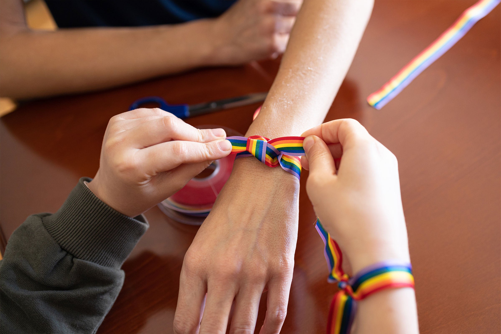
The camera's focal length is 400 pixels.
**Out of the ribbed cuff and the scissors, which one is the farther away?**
the scissors

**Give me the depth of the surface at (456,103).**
45.0 cm

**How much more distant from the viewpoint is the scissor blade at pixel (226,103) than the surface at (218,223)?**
11.7 cm

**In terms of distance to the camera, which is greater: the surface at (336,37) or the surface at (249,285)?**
the surface at (336,37)

